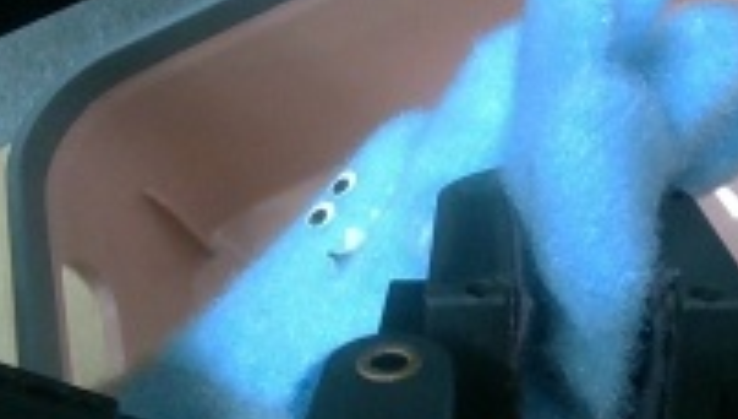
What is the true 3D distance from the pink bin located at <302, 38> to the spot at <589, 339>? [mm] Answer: 204 mm
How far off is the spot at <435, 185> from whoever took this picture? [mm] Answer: 103 mm
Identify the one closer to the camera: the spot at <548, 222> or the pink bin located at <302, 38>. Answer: the spot at <548, 222>
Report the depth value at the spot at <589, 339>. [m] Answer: 0.079 m
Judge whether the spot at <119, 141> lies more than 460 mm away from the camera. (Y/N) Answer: N
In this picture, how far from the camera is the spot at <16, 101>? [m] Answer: 1.225 m
